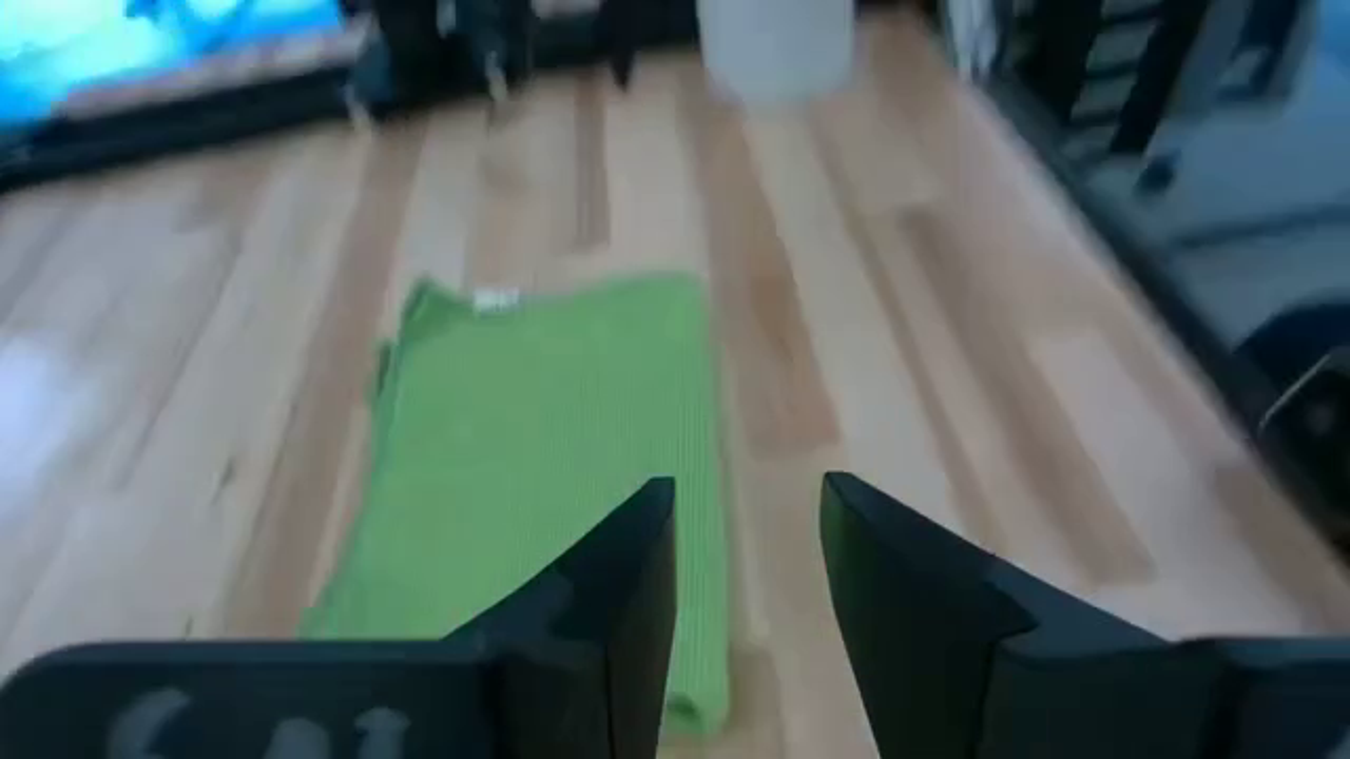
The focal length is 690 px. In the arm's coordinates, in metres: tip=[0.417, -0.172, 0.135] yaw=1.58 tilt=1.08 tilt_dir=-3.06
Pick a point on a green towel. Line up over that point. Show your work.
Green towel: at (545, 397)
Going straight down, the gripper lands at: (779, 745)
Error right in the picture ≈ -0.096 m
Error up in the picture ≈ 0.153 m
Picture right, in the arm's axes = (cos(yaw), sin(yaw)) = (cos(1.58), sin(1.58)) = (-0.009, 1.000)
Picture up, in the arm's axes = (-sin(yaw), cos(yaw)) = (-1.000, -0.009)
Move = error right * picture right + error up * picture up = -0.096 * (-0.009, 1.000) + 0.153 * (-1.000, -0.009) = (-0.152, -0.097) m
New position = tip + move = (0.417, -0.172) + (-0.152, -0.097) = (0.265, -0.269) m
Length of the move = sqrt((-0.152)^2 + (-0.097)^2) = 0.180 m
Lined up before moving (within 0.02 m)? 0.180 >= 0.02, so no
